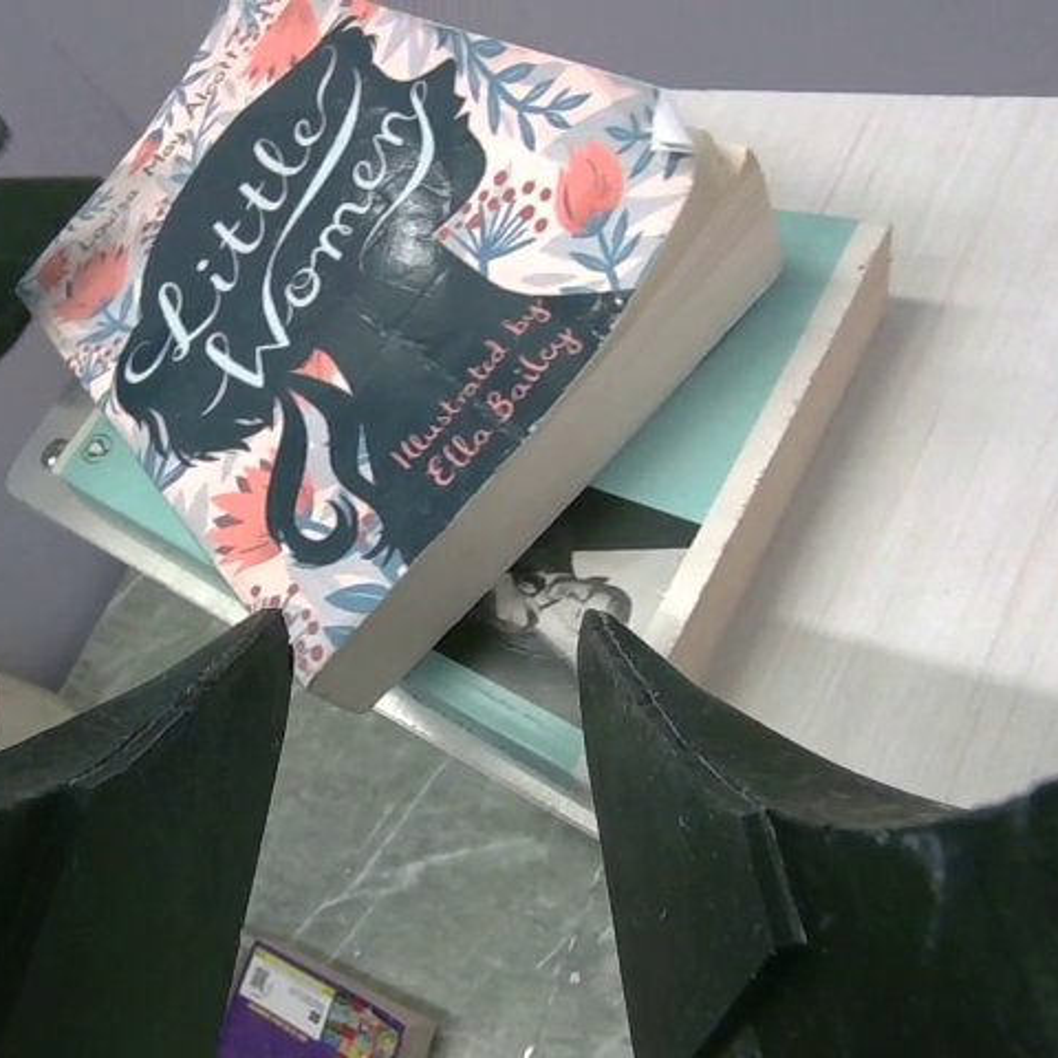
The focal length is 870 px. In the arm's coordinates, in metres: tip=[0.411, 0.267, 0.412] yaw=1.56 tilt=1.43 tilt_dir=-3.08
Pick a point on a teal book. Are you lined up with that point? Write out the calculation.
Teal book: pixel (657, 549)
Where the gripper would land, going straight down: (491, 680)
Offset right in the picture ≈ 0.036 m
Offset up in the picture ≈ 0.021 m
Picture right, in the arm's axes = (cos(yaw), sin(yaw)) = (cos(1.56), sin(1.56)) = (0.011, 1.000)
Picture up, in the arm's axes = (-sin(yaw), cos(yaw)) = (-1.000, 0.011)
Move = offset right × picture right + offset up × picture up = 0.036 × (0.011, 1.000) + 0.021 × (-1.000, 0.011) = (-0.021, 0.036) m
New position = tip + move = (0.411, 0.267) + (-0.021, 0.036) = (0.390, 0.303) m
Distance to move = √((-0.021)² + 0.036²) = 0.042 m
Lined up (within 0.02 m)? 0.042 ≥ 0.02, so no
